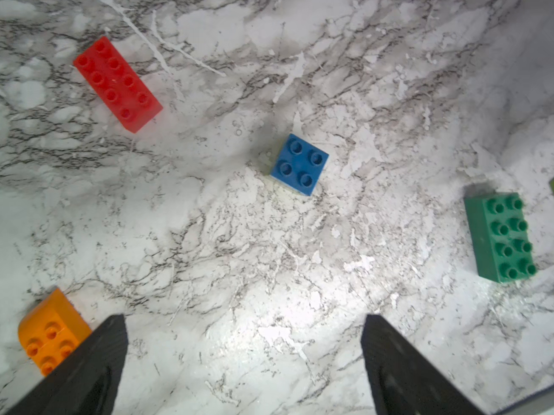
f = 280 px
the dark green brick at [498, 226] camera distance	21.7 cm.
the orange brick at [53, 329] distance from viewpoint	19.9 cm.
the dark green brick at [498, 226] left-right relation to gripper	Right.
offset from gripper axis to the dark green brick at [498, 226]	Right: 19.8 cm, down: 4.8 cm.
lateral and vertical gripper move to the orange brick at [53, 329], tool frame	Left: 13.0 cm, down: 9.6 cm.
